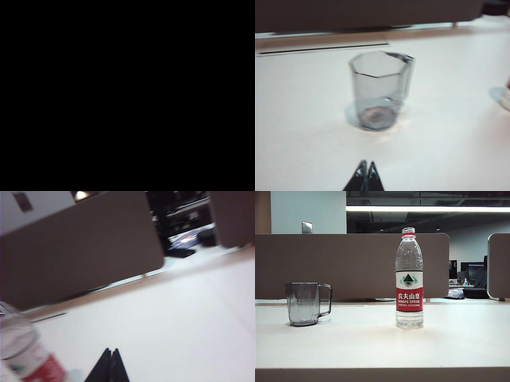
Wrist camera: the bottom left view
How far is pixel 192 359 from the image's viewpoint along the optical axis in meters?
0.31

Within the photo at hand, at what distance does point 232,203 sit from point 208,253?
0.682 feet

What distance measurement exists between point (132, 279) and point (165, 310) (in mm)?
332

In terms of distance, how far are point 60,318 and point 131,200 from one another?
0.49 meters

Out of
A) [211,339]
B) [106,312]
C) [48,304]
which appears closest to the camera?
[211,339]

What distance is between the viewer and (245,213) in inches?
24.03

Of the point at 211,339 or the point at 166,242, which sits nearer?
the point at 211,339

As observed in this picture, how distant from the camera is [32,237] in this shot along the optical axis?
0.71 m

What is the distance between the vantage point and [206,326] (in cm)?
36.6

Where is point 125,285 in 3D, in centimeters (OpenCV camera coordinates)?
(-1.9, 0.0, 74.7)

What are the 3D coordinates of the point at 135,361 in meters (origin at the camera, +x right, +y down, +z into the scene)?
(0.010, 0.146, 0.350)

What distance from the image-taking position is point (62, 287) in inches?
31.55

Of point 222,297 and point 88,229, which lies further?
point 88,229

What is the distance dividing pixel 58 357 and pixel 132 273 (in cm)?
40.4

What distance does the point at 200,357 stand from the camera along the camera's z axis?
305 mm

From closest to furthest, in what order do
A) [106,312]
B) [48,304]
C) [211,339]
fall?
[211,339] → [106,312] → [48,304]

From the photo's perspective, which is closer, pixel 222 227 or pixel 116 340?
pixel 116 340

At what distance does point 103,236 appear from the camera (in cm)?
67.3

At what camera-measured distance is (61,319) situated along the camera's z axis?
66.4cm

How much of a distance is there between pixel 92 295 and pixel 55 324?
195 millimetres

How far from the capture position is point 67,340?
51.6cm

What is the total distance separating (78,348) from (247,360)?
364 mm

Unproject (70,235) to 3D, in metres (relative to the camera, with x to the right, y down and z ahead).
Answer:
(-0.224, -0.192, 0.684)
